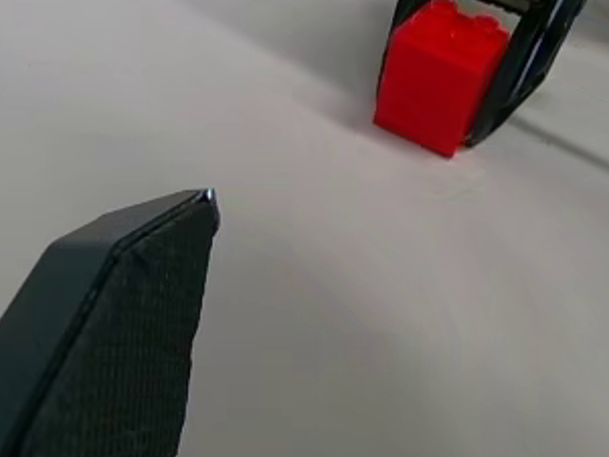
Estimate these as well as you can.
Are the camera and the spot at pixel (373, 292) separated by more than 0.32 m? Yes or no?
no
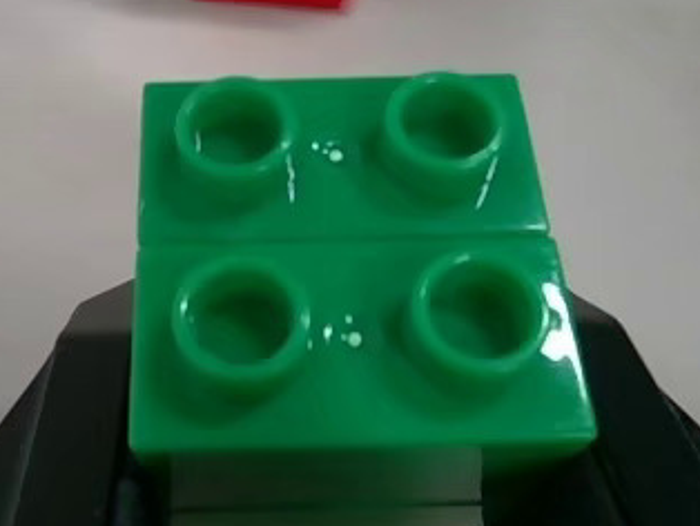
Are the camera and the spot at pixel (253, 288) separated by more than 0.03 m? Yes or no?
yes
